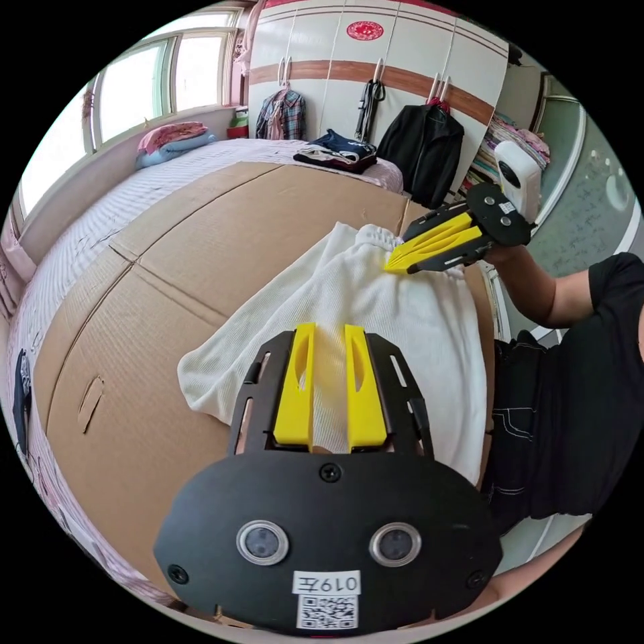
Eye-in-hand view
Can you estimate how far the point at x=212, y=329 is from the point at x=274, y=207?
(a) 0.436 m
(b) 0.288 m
a
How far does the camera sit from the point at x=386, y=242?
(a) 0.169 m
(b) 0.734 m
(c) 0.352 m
c
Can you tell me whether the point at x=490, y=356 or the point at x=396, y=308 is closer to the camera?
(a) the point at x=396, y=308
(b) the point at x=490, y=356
a
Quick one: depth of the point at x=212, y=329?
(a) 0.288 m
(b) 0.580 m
a
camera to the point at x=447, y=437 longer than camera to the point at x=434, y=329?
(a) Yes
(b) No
b
